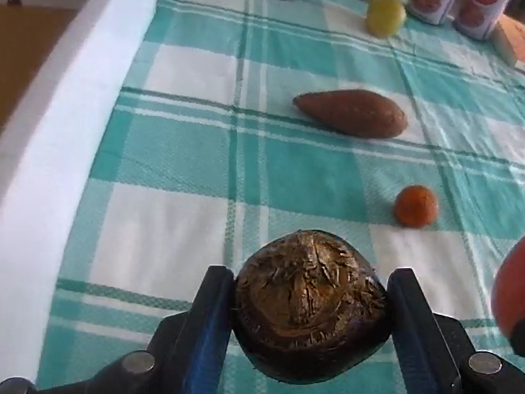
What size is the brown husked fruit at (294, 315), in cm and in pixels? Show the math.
True size ≈ 3.9 cm
Opposite edges: (243, 350), (369, 266)
Apparent size = √((369 − 243)² + (350 − 266)²) = 151 px
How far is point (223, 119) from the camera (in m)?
0.339
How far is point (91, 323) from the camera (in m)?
0.200
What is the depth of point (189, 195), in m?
0.278
